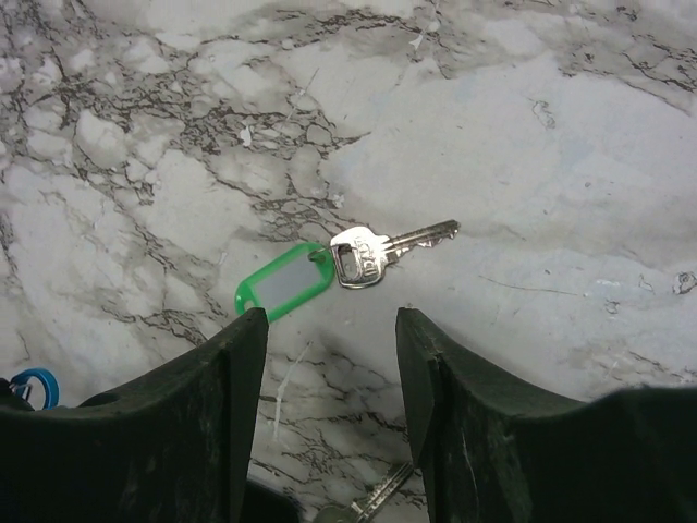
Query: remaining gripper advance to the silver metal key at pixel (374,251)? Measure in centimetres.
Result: 3.5 centimetres
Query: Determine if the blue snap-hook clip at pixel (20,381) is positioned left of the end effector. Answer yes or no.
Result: yes
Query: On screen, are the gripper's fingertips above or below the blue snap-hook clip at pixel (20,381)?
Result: above
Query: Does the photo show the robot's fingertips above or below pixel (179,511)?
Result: above
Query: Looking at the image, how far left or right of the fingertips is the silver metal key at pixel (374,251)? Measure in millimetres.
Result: right 17 millimetres
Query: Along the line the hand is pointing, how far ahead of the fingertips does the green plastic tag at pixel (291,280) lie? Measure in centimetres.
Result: 3.0 centimetres
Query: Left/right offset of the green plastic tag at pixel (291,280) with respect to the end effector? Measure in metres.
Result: left 0.018 metres
